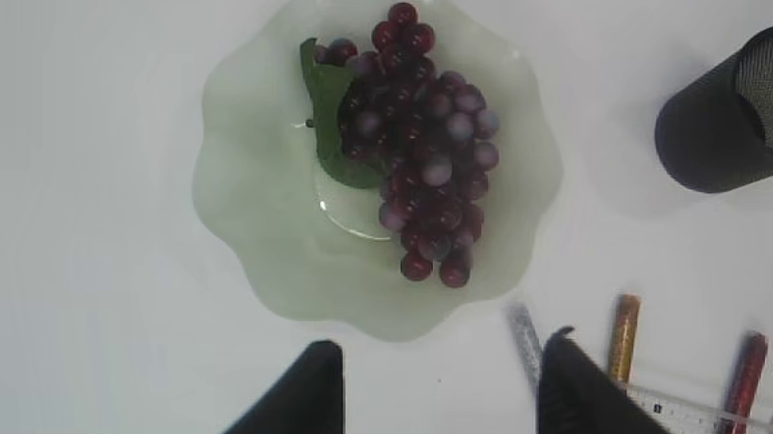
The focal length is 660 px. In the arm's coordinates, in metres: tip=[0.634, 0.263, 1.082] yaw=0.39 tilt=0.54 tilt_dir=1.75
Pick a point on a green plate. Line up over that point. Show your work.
Green plate: pixel (241, 207)
Where the gripper would land: (378, 342)
Error right in the picture: about -0.083 m
Error up in the picture: about 0.079 m
Picture right, in the arm's axes = (cos(yaw), sin(yaw)) = (cos(0.39), sin(0.39)) = (0.925, 0.380)
Picture up, in the arm's axes = (-sin(yaw), cos(yaw)) = (-0.380, 0.925)
Move = error right * picture right + error up * picture up = -0.083 * (0.925, 0.380) + 0.079 * (-0.380, 0.925) = (-0.107, 0.042) m
Goal = tip + move = (0.634, 0.263) + (-0.107, 0.042) = (0.527, 0.305) m
Length of the move = sqrt((-0.107)^2 + 0.042^2) = 0.115 m
Lined up already (within 0.02 m)? 0.115 >= 0.02, so no
